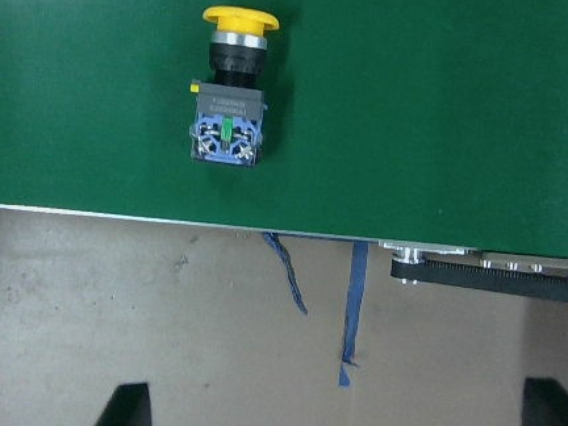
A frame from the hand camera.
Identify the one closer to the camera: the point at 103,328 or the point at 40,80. point at 40,80
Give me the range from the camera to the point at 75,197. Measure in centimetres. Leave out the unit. 34.0
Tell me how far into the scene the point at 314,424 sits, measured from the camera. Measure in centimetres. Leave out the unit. 42.2
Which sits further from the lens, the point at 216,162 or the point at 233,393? point at 233,393
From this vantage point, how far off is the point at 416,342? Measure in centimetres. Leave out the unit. 41.6
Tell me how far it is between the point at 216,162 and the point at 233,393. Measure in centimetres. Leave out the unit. 18.5
